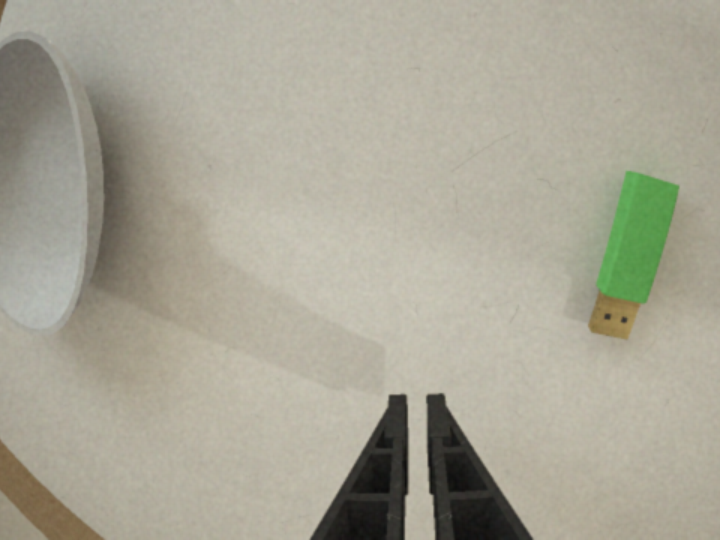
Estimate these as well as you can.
What's the planar correction from the current tool axis to the bowl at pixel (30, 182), in centimetres? Answer in a sentence.
The lateral and vertical move bringing the gripper in line with the bowl is 17.3 cm to the left and 7.7 cm up.
How far is the bowl beyond where the jaws currently end, along the gripper axis, in centimetres? Answer in a sentence.
The fingertips would come level with the bowl after a forward move of 3.7 cm.
How far away along the pointing direction is the spot at pixel (66, 296) from the gripper fingertips, in centimetres? Answer in a sentence.
For the fingertips to be even with the spot at pixel (66, 296), the arm must advance 2.4 cm.
From the tips of the fingers, how far is it to the plug, in centimetres? Tell me briefly.
Distance from the fingertips to the plug: 7.4 cm.
Report the distance the spot at pixel (42, 371) lies ahead of the fingertips along the gripper's heading. [centimetres] Answer in a sentence.
Counting only the direction the gripper points, the spot at pixel (42, 371) is ahead of the jaw tips by 5.5 cm.
How far must the arm move sideways so the gripper is aligned with the spot at pixel (482, 176), in centimetres? Answer in a sentence.
The arm's lateral step to align the jaws with the spot at pixel (482, 176) is 1.8 cm to the right.
Distance the end effector must still advance to come level with the spot at pixel (482, 176), in centimetres? Answer in a sentence.
In the gripper's forward direction, the gap from the tips to the spot at pixel (482, 176) measures 1.1 cm.
Figure out whether the spot at pixel (42, 371) lies left or right of the hand. Answer in a sentence.
The spot at pixel (42, 371) lies to the gripper's left.
